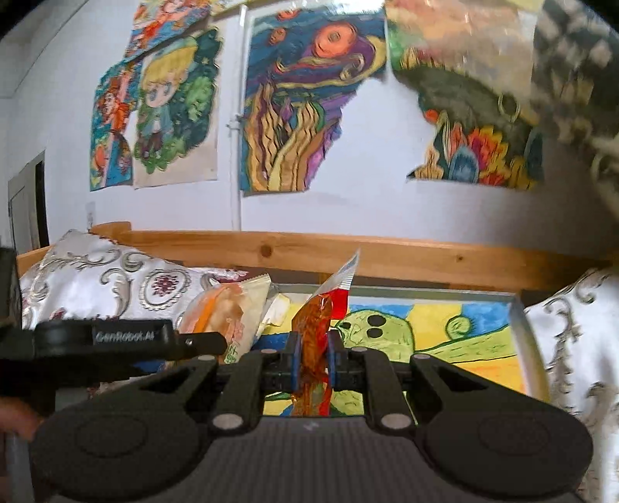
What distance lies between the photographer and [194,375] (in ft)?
0.24

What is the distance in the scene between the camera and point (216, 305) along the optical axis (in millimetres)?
230

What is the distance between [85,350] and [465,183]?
18.93 inches

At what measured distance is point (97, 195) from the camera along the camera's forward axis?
635 mm

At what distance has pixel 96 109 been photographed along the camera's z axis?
0.58 m

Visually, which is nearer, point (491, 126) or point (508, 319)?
point (508, 319)

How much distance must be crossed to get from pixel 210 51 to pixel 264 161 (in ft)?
0.97

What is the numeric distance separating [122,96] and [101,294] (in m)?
0.59

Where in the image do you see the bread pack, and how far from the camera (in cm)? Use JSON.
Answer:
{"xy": [228, 309], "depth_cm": 23.1}

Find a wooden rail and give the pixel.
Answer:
[348, 255]

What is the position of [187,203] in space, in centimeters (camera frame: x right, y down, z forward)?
(-25.8, -13.3, 54.2)

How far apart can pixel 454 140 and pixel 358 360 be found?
0.42m

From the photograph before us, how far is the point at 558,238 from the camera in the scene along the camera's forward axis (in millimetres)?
350

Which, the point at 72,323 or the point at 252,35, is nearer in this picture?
the point at 72,323

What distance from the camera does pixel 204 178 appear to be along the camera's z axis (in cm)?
51.5

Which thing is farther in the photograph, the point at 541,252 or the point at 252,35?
the point at 252,35

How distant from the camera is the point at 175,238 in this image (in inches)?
19.17

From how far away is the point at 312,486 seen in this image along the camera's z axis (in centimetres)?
3.8

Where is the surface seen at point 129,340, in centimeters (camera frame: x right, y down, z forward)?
(-9.3, 3.7, 12.2)

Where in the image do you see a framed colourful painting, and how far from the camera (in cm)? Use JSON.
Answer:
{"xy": [425, 328], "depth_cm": 33.4}
